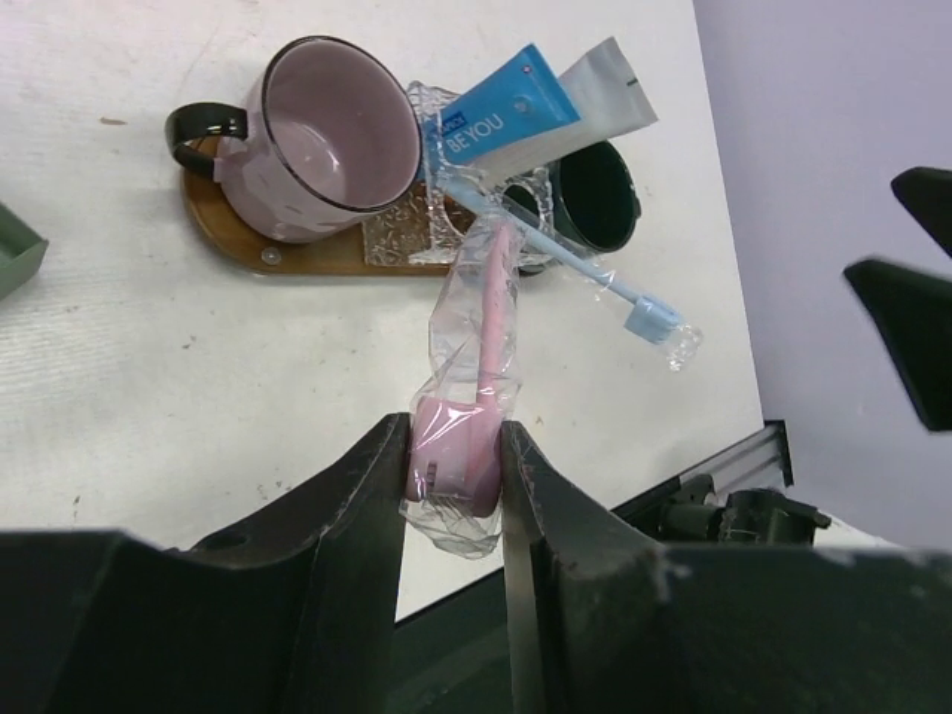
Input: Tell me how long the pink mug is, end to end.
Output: 113 mm
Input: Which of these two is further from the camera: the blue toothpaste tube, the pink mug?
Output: the pink mug
